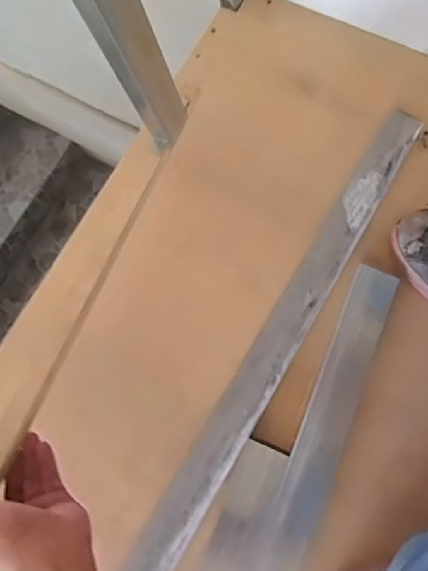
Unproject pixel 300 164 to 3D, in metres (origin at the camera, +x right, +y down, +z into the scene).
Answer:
(0.119, -0.166, 0.655)

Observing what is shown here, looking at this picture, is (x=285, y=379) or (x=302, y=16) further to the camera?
(x=302, y=16)

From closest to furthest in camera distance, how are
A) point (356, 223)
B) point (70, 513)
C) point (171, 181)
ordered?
point (70, 513) < point (356, 223) < point (171, 181)

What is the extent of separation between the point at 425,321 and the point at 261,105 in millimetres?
360

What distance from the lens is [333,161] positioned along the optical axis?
65.3 centimetres

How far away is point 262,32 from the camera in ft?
2.202

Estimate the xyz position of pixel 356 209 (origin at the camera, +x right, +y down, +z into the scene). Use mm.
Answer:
(175, -94, 585)

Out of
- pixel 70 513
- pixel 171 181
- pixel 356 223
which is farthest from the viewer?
pixel 171 181

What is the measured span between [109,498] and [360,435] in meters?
0.297

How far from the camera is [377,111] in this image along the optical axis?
637 mm

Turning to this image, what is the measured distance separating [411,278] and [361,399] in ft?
0.525

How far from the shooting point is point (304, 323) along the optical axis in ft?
1.902

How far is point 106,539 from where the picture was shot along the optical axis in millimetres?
605

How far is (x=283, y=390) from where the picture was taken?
0.604 metres

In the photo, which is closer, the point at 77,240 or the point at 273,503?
the point at 273,503

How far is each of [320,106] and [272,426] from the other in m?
0.418

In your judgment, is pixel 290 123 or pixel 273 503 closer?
pixel 273 503

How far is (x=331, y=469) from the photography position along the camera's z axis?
608 millimetres

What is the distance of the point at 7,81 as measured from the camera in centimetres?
212.4

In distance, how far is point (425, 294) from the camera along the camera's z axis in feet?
1.902

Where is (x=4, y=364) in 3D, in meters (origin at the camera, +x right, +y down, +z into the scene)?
(-0.249, 0.089, 0.653)

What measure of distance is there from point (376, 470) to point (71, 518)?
0.326 meters

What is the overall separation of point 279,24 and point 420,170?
0.968ft
